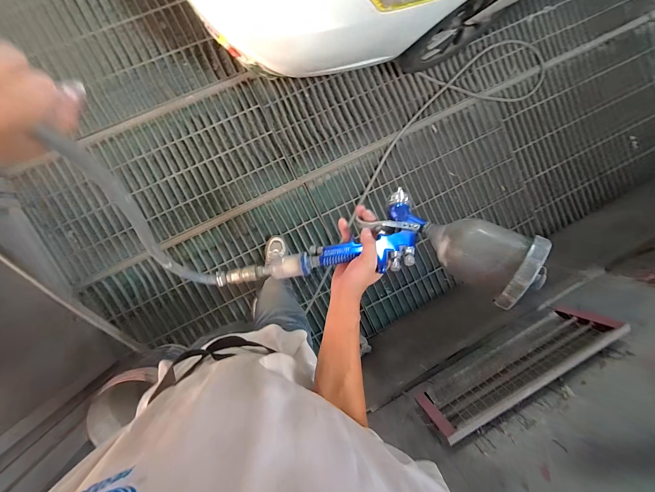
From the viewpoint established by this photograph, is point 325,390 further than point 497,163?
No

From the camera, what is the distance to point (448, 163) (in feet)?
4.749

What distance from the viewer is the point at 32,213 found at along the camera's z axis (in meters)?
1.213

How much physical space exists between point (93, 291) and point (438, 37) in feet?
6.030

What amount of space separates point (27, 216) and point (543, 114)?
8.157 feet

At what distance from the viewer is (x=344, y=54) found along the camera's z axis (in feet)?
3.489

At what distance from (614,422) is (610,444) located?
0.163ft

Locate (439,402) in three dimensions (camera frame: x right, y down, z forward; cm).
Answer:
(33.7, 46.8, 83.5)

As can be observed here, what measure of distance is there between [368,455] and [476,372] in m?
0.787

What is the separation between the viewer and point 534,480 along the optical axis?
61.1 cm

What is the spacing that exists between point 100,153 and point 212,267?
27.50 inches

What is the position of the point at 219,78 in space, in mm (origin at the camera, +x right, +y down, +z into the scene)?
(-503, -777, 1293)

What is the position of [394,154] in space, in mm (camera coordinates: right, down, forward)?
(338, -465, 1411)

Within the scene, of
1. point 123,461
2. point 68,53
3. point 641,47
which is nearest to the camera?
point 123,461

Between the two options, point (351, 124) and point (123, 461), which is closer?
point (123, 461)

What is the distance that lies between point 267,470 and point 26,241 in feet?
5.273

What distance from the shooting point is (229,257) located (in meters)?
1.357

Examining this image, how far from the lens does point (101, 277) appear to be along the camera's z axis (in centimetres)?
128.3

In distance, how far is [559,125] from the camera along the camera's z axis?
1454mm

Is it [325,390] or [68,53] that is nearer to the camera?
[325,390]

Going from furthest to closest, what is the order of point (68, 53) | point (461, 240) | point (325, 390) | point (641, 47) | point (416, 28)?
point (641, 47), point (68, 53), point (416, 28), point (325, 390), point (461, 240)

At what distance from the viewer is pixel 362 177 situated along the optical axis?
1.405 m

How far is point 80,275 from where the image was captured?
4.121 ft
